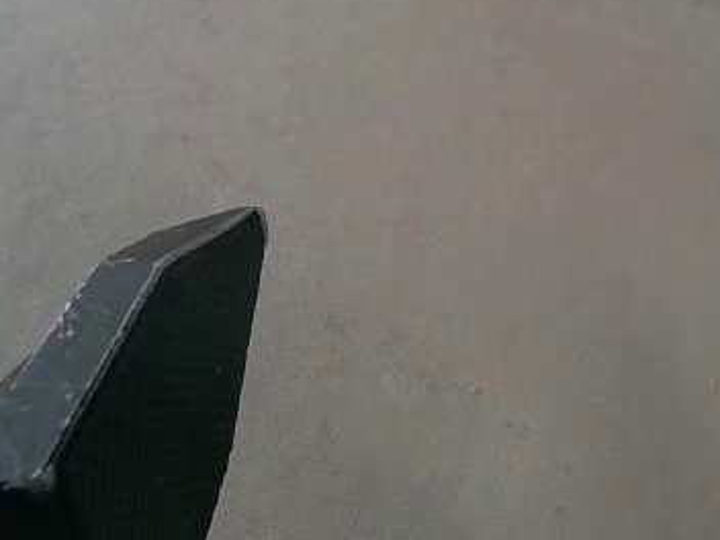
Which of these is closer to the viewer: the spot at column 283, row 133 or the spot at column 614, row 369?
The spot at column 614, row 369, it seems.
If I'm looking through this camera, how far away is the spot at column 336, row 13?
It's about 179 millimeters away.
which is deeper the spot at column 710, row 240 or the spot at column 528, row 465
the spot at column 710, row 240
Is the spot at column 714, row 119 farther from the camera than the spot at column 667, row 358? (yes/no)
Yes.
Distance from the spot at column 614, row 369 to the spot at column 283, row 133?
Looks like 77 millimeters.
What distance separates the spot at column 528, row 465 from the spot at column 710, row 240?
My estimate is 60 millimeters.
